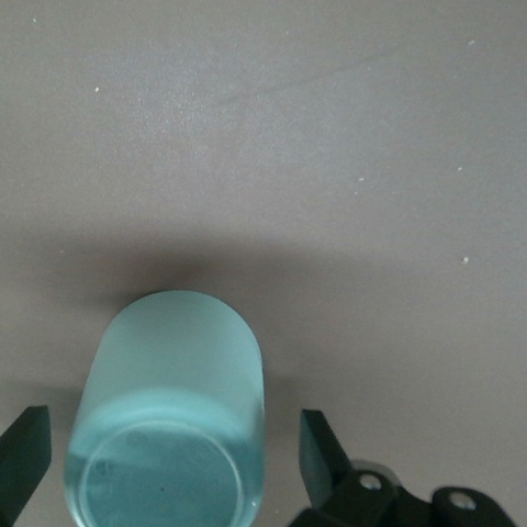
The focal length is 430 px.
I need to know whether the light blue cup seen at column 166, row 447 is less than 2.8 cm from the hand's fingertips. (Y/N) N
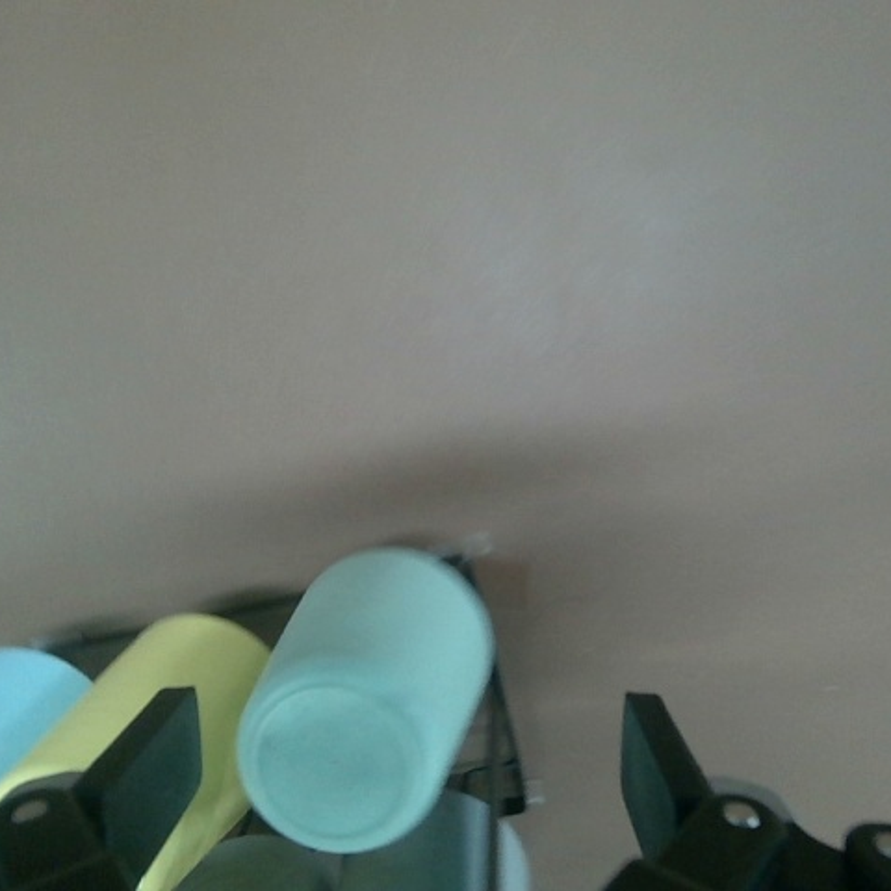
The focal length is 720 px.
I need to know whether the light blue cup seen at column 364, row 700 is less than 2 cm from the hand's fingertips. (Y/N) N
